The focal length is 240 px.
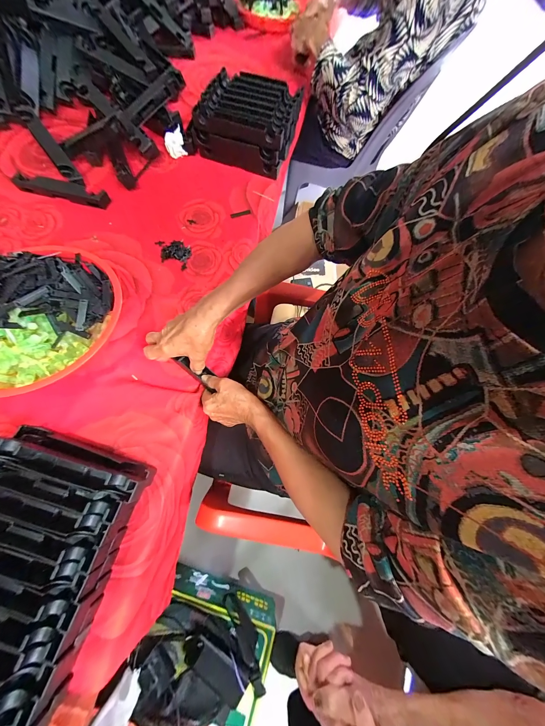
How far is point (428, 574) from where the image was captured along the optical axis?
0.524 ft

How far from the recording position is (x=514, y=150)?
0.169m

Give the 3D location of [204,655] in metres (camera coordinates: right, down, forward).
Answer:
(-0.171, 0.742, 0.605)

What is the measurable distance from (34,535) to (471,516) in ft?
1.433

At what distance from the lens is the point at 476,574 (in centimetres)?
14.3

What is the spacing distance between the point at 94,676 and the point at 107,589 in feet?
0.255

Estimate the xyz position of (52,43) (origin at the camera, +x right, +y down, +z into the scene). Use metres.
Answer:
(-0.540, -0.784, 0.586)

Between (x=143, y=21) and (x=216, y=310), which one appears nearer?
(x=216, y=310)

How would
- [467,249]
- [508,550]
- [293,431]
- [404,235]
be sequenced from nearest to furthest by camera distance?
[508,550] < [467,249] < [404,235] < [293,431]

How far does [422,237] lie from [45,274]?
479 mm

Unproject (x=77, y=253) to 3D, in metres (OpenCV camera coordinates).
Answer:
(-0.321, -0.180, 0.393)

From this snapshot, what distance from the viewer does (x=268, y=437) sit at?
0.331 meters

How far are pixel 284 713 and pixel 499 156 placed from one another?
1.321 metres

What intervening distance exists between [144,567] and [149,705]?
0.594 m

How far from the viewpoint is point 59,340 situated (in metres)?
0.349

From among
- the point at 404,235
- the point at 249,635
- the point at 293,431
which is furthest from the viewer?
the point at 249,635

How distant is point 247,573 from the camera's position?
30.42 inches

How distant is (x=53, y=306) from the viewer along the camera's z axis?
0.339m

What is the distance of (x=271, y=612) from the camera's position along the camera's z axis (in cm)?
66.9

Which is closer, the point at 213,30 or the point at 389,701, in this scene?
the point at 389,701

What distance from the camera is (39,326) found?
1.119 feet

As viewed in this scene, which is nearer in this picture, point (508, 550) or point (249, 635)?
point (508, 550)

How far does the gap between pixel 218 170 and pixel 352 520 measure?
750 mm
